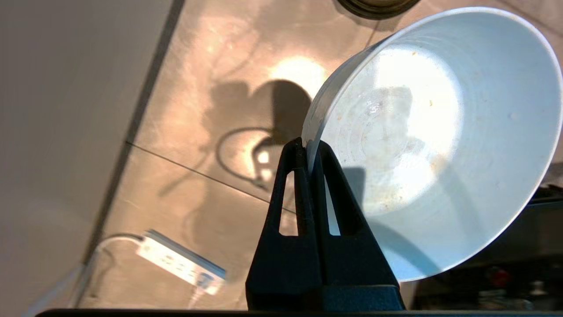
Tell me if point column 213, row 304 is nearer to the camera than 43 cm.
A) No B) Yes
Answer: A
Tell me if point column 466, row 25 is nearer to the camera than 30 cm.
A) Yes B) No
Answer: A
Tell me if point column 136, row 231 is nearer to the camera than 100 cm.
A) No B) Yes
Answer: B
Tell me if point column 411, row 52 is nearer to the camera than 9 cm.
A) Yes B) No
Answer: B
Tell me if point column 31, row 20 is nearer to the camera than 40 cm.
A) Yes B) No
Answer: A
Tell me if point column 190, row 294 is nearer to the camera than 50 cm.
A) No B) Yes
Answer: A
